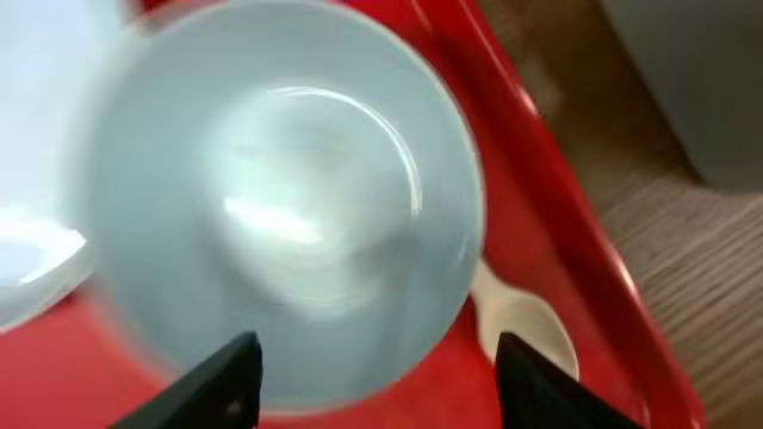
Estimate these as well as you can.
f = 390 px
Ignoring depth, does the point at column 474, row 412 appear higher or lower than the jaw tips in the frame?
lower
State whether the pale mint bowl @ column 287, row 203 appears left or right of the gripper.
left
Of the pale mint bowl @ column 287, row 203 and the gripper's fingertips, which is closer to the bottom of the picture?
the gripper's fingertips
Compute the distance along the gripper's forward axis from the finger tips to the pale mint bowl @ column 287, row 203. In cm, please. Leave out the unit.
7.2
